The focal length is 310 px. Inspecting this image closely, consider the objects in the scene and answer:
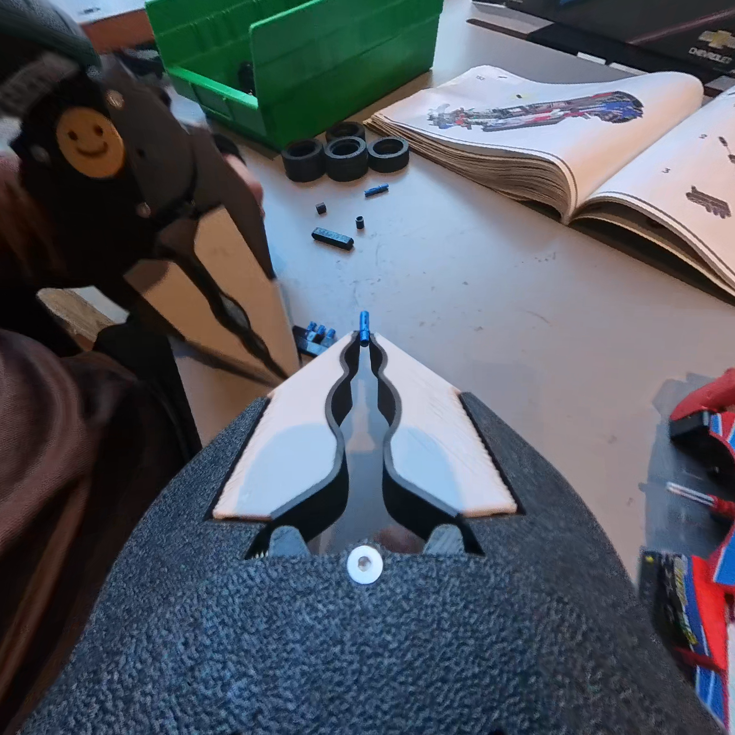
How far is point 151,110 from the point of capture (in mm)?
132

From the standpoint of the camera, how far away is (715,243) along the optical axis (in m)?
0.20

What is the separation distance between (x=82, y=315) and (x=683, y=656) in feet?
3.73

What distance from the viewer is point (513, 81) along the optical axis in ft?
1.23

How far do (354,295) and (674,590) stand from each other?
22.6 cm

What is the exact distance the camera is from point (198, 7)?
1.200 feet

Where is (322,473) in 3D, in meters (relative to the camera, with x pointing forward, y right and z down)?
(0.072, -0.011, 0.025)

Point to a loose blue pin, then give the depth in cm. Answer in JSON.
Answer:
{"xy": [376, 190], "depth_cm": 29.4}

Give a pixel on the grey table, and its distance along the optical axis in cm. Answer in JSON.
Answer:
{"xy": [477, 318], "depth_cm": 21.5}

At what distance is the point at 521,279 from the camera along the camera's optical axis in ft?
0.75

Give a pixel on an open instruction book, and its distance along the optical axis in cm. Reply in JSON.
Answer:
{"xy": [557, 131], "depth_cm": 25.3}

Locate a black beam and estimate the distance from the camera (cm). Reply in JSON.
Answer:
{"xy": [332, 238], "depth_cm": 26.1}

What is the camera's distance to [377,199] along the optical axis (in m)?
0.29

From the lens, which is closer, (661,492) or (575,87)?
(661,492)

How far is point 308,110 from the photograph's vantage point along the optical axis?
336 mm

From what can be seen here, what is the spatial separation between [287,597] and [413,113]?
43.8 cm

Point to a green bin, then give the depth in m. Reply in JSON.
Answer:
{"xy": [318, 59], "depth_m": 0.310}

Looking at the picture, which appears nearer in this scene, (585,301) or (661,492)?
(661,492)

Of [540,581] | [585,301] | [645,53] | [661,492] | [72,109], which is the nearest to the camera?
[540,581]

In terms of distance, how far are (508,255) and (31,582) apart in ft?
1.16

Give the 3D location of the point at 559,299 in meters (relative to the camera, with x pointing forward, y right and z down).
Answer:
(0.216, 0.134, -0.047)

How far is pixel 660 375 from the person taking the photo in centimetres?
18.2

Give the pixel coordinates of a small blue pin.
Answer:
[364,328]
